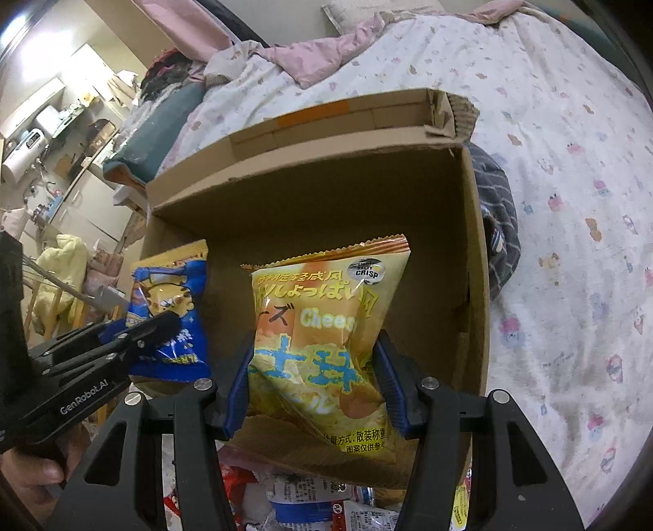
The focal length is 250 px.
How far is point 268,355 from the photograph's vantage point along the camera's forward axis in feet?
0.312

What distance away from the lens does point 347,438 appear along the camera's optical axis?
84 millimetres

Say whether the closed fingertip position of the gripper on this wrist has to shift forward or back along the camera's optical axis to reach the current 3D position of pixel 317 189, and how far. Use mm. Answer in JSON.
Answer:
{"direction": "forward", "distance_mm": 43}

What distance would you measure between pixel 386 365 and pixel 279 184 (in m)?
0.136

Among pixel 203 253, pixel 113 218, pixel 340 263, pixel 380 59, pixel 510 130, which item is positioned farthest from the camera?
pixel 113 218

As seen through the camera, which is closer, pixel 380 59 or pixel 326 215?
pixel 326 215

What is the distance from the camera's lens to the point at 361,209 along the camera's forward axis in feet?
0.646

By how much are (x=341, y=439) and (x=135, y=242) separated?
7.702 ft

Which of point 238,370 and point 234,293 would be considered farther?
point 234,293

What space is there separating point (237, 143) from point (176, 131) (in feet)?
1.044

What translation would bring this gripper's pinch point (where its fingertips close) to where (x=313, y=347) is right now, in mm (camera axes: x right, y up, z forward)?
(-2, 8, -37)

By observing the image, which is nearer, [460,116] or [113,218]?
[460,116]

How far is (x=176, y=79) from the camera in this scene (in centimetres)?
55.9

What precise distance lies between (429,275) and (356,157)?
0.381ft

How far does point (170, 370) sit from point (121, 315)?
1.505 m

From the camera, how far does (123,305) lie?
1.276 metres

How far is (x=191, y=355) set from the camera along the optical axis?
149 millimetres

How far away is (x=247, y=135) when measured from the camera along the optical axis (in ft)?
1.035

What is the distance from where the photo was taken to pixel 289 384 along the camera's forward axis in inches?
3.49

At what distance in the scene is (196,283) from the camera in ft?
0.606

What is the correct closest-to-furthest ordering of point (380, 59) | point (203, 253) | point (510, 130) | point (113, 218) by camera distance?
point (203, 253)
point (510, 130)
point (380, 59)
point (113, 218)

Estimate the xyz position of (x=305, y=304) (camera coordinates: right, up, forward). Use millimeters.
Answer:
(-4, -13, 101)

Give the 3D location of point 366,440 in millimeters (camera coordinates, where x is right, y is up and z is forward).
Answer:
(20, -67, 82)

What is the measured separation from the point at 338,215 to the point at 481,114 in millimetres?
287

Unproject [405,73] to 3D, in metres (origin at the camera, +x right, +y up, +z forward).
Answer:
(0.178, 0.392, 0.361)

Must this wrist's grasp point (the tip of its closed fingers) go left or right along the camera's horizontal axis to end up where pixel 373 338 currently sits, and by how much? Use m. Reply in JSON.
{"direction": "right", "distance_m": 0.022}

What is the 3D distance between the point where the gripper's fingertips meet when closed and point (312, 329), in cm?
3.7
